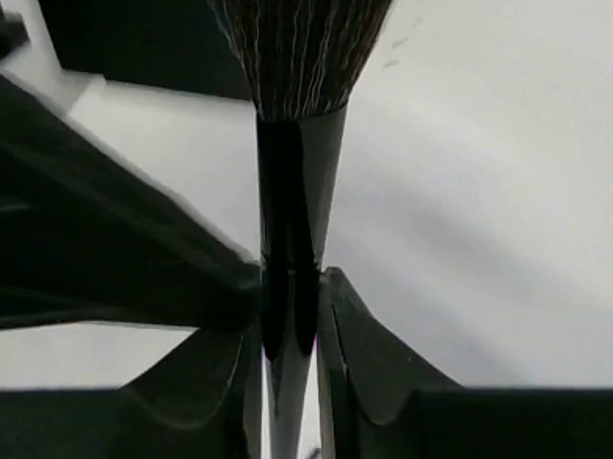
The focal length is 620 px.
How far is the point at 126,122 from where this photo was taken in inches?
23.70

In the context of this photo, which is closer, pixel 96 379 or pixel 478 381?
pixel 478 381

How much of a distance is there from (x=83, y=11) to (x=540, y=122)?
280 mm

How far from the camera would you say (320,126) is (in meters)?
0.093

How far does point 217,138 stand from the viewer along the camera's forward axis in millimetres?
513

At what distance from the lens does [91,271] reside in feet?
0.309

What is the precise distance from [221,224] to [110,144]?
204mm

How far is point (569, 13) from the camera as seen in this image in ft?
1.215

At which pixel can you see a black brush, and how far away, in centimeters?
(295, 169), 9.8 centimeters

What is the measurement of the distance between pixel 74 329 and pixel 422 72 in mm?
346

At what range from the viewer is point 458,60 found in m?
0.404

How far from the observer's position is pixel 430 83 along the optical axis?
1.345 feet

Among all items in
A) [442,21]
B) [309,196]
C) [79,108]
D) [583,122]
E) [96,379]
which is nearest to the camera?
[309,196]

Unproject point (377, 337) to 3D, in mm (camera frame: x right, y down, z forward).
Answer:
(11, 17, 100)

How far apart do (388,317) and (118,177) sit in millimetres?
288

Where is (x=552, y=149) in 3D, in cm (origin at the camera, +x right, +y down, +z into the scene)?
(13.8, -4.5, 34.3)

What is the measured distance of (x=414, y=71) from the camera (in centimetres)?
42.2

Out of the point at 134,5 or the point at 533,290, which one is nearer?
the point at 134,5
